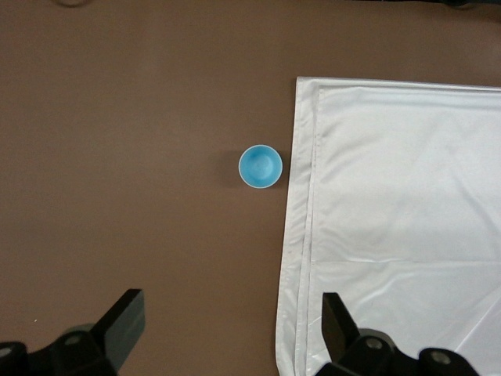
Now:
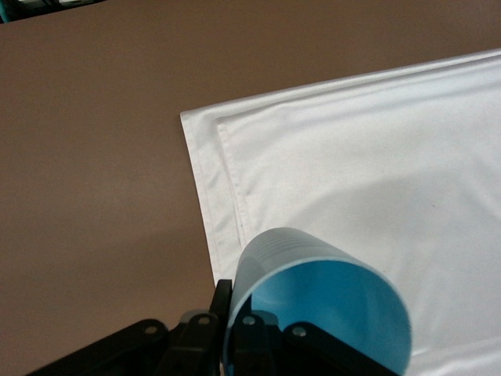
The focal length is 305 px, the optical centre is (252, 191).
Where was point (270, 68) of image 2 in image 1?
[356, 64]
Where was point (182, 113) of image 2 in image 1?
[298, 77]
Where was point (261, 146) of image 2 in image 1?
[339, 109]
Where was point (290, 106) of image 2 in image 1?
[362, 90]
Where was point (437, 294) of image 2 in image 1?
[420, 227]
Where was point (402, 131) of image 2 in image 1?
[425, 122]
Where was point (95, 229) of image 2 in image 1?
[224, 135]
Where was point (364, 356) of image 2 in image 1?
on the gripper
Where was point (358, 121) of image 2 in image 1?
[400, 109]
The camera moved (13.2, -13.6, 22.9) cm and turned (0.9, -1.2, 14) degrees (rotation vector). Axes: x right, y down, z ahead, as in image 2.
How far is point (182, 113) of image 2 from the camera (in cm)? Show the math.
Match in image 1: (298, 77)
Lens distortion: small
Corrected for the turn = (298, 77) rotated by (-0.9, 1.2, -14) degrees = (276, 74)
Disparity in x = 276 - 182 = 94 px
Pixels from centre = 276 - 252 = 24 px
Depth = (focal length * move right - pixels from centre * move ahead) / disparity = (305 * 13.2 - 24 * 22.9) / 94 = (4026 - 549.6) / 94 = 3476.4 / 94 = 37.0 cm
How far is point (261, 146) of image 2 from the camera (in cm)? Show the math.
Match in image 1: (339, 109)
Lens distortion: small
Corrected for the turn = (339, 109) rotated by (-0.9, 1.2, -14) degrees = (324, 94)
Disparity in x = 324 - 261 = 63 px
Pixels from centre = 324 - 252 = 72 px
Depth = (focal length * move right - pixels from centre * move ahead) / disparity = (305 * 13.2 - 72 * 22.9) / 63 = (4026 - 1648.8) / 63 = 2377.2 / 63 = 37.7 cm
